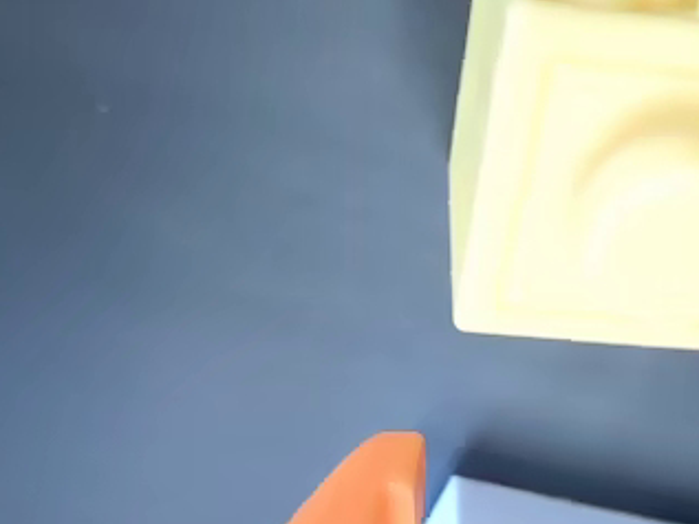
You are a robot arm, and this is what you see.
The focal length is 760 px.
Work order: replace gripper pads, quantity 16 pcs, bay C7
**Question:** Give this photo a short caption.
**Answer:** Pale yellow block on a dark surface

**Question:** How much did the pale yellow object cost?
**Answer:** The photo can't show its price.

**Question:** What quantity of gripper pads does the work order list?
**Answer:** 16 pcs

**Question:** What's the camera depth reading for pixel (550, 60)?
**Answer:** about 9.3 cm

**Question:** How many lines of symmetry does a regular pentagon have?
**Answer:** A regular pentagon has five lines of symmetry.

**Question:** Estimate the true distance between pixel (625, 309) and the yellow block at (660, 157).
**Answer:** about 2.5 cm

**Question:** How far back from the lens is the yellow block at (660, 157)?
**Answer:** about 9.5 cm

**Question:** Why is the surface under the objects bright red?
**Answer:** It isn't red; it's dark blue-grey.

